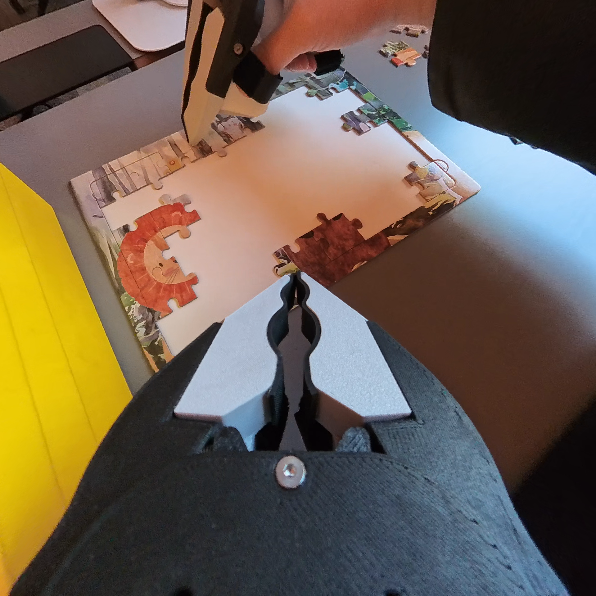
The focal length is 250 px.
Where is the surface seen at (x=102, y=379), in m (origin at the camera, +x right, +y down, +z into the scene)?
(-0.111, 0.046, 0.141)

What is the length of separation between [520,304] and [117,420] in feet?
0.79

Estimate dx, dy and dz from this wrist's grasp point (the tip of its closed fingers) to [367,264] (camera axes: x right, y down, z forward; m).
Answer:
(0.055, -0.012, 0.042)

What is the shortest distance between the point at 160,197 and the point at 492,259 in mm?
279

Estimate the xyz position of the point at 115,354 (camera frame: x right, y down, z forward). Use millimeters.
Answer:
(-128, 40, 176)

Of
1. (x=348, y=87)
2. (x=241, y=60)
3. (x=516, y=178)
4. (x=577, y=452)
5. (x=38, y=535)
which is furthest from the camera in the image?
(x=348, y=87)

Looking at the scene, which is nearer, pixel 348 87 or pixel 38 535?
pixel 38 535

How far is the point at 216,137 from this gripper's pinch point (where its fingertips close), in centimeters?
18.5

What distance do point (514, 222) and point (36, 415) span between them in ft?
1.03

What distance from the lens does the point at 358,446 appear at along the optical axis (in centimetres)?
5.7

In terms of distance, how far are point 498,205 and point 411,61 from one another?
0.20 meters

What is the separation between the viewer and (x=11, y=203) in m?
0.16

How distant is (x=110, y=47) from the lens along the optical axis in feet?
0.97

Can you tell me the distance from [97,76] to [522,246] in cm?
45.9

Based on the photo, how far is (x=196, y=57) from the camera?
0.625 feet

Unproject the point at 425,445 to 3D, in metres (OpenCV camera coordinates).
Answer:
(0.030, 0.034, 0.058)

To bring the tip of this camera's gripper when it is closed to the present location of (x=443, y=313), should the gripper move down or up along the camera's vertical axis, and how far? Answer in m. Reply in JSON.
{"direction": "down", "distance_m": 0.026}

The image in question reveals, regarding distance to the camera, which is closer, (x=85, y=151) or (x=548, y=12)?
(x=548, y=12)

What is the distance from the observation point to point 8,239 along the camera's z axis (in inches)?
5.26

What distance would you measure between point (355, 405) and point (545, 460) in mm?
169

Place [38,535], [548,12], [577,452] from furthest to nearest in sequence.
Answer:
1. [577,452]
2. [548,12]
3. [38,535]

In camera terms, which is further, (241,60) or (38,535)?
(241,60)

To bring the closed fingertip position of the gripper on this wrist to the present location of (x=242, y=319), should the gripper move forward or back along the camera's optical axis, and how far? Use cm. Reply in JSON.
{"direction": "back", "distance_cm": 5.5}

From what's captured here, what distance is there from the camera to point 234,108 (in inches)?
8.14

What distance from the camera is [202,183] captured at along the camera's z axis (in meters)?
0.22

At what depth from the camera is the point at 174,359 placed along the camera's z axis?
0.08 meters

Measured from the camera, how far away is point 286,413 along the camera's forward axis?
6.34 inches
